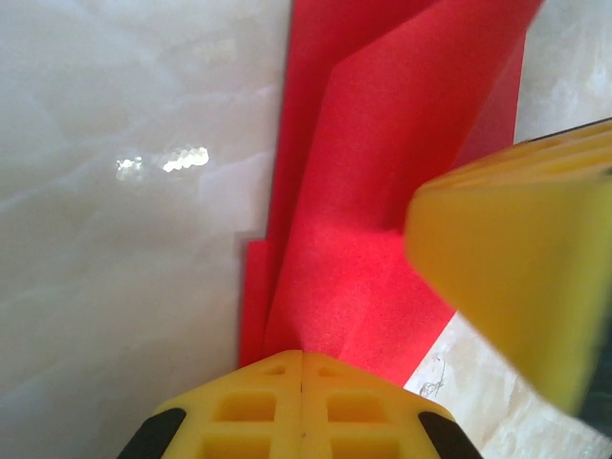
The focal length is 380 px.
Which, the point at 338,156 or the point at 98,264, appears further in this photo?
the point at 338,156

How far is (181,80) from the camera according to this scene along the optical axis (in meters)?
0.07

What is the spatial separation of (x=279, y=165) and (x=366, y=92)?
0.094ft

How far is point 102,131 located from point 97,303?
2.9cm

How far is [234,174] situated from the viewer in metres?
0.08

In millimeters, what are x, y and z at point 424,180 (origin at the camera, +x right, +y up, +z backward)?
(35, 15, -105)

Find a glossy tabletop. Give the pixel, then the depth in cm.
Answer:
(115, 268), 6.6 cm

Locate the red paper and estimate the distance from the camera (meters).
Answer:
(382, 191), 0.098 meters

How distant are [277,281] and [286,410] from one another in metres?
0.03

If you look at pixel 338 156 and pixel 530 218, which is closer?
pixel 530 218

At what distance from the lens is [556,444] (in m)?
0.23

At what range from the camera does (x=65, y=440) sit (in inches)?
2.61

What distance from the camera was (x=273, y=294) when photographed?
0.282 ft

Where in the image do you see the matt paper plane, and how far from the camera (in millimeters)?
(373,172), 95 millimeters

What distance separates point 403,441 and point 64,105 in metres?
0.07

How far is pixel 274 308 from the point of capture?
0.09 metres

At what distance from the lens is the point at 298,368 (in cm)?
8.0

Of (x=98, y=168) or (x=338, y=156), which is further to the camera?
(x=338, y=156)

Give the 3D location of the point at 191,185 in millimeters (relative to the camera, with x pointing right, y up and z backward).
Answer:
(-21, 9, -72)

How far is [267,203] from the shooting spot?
0.269ft
